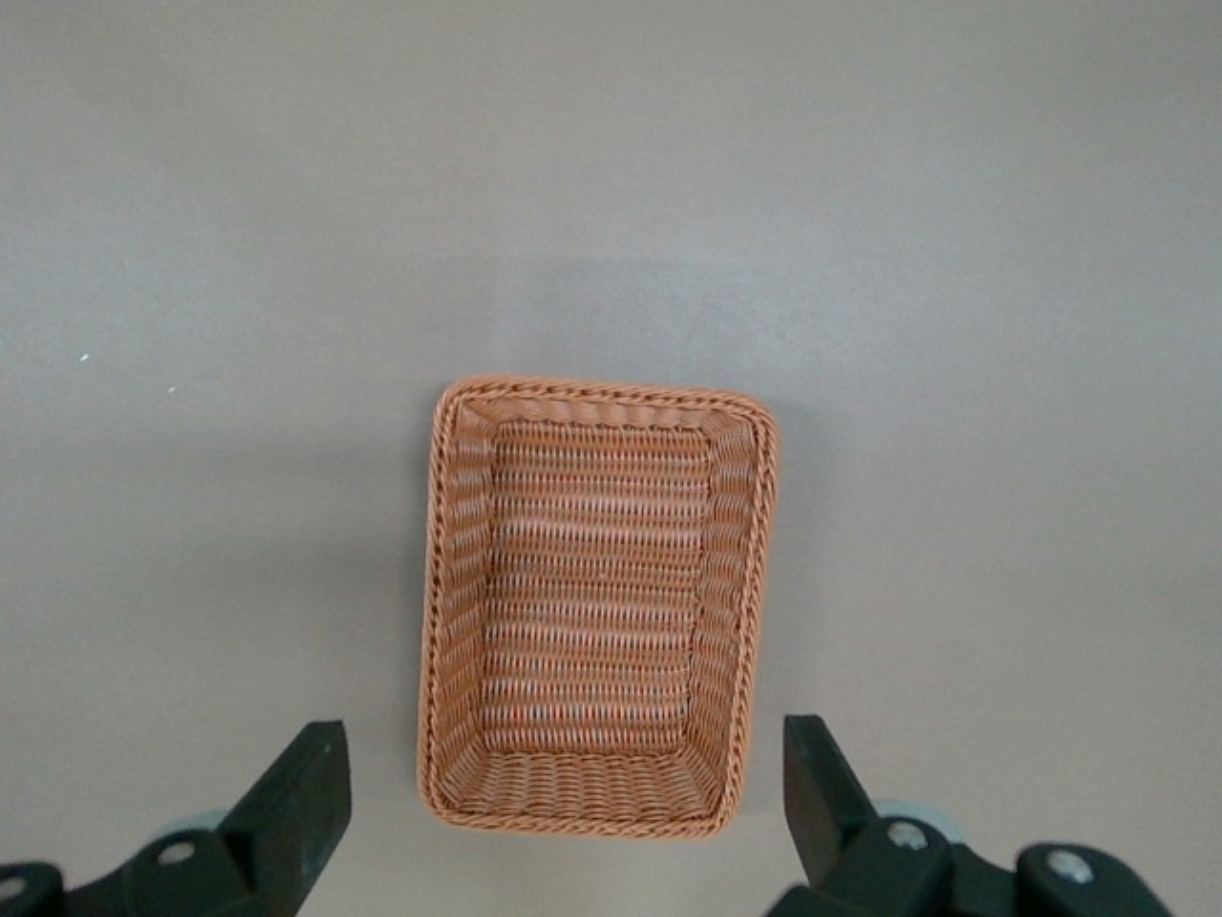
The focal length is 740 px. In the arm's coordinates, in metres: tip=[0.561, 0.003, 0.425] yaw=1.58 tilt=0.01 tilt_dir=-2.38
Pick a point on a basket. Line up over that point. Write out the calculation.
Basket: at (600, 514)
Going straight down, the gripper lands at: (601, 480)
Gap right in the picture ≈ -0.001 m
Gap up in the picture ≈ -0.028 m
Picture right, in the arm's axes = (cos(yaw), sin(yaw)) = (cos(1.58), sin(1.58)) = (-0.009, 1.000)
Picture up, in the arm's axes = (-sin(yaw), cos(yaw)) = (-1.000, -0.009)
Move = gap right × picture right + gap up × picture up = -0.001 × (-0.009, 1.000) + (-0.028) × (-1.000, -0.009) = (0.028, -0.001) m
Target = tip + move = (0.561, 0.003) + (0.028, -0.001) = (0.589, 0.002) m
Distance to move = √(0.028² + (-0.001)²) = 0.028 m
Lined up before the move (within 0.02 m)? 0.028 ≥ 0.02, so no
